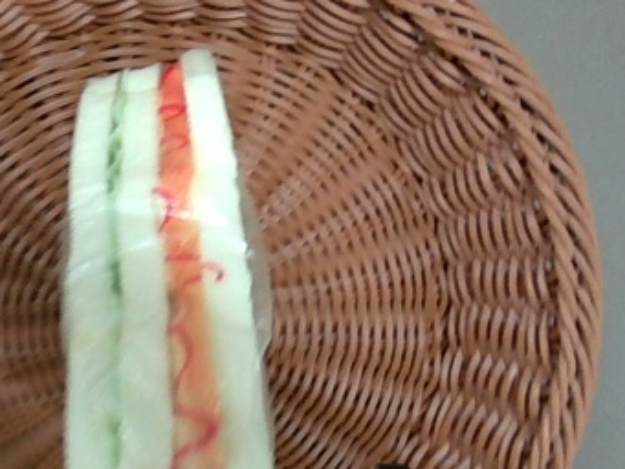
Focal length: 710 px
Quick one: pixel (x=114, y=105) nearer the lens than pixel (x=59, y=96)? Yes.
Calculate the distance from pixel (x=0, y=248) to pixel (x=24, y=207). Give it in meters. Around 0.018 m.
What's the z-distance of pixel (x=523, y=446) from the camera (meters)? Around 0.257 m.
